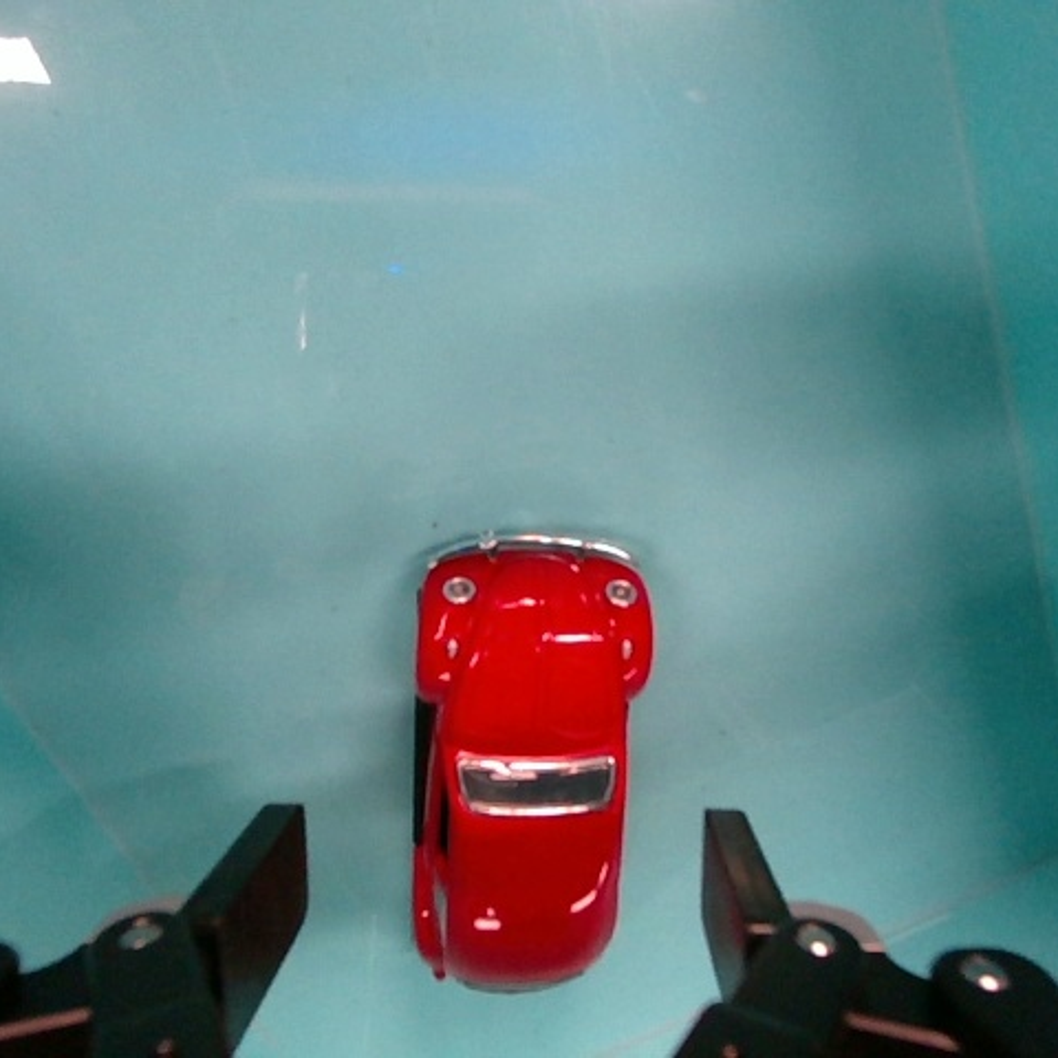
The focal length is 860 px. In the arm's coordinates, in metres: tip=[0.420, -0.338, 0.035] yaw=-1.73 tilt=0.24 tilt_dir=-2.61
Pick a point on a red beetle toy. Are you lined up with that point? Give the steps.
Red beetle toy: pixel (532, 622)
Where the gripper would land: (509, 842)
Gap right in the picture ≈ 0.007 m
Gap up in the picture ≈ 0.041 m
Picture right, in the arm's axes = (cos(yaw), sin(yaw)) = (cos(-1.73), sin(-1.73)) = (-0.159, -0.987)
Picture up, in the arm's axes = (-sin(yaw), cos(yaw)) = (0.987, -0.159)
Move = gap right × picture right + gap up × picture up = 0.007 × (-0.159, -0.987) + 0.041 × (0.987, -0.159) = (0.039, -0.013) m
New position = tip + move = (0.420, -0.338) + (0.039, -0.013) = (0.459, -0.351) m
Length of the move = √(0.039² + (-0.013)²) = 0.041 m
Lined up (within 0.02 m)? 0.041 ≥ 0.02, so no
